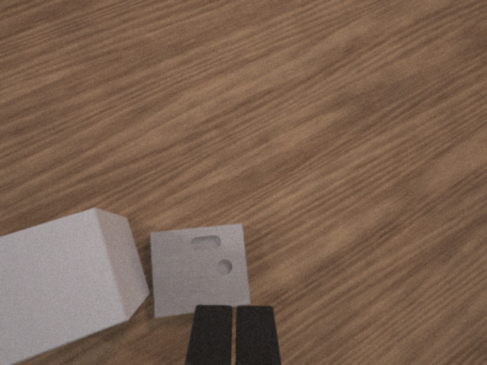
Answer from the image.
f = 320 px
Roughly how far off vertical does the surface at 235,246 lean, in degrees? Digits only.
90

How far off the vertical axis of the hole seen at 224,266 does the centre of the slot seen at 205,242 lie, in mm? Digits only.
24

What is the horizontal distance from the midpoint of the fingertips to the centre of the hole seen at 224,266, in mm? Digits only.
13

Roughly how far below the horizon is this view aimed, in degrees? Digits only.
77

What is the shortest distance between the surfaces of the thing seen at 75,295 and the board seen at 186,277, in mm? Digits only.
4

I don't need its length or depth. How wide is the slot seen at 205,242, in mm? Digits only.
10

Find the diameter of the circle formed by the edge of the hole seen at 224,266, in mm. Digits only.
12

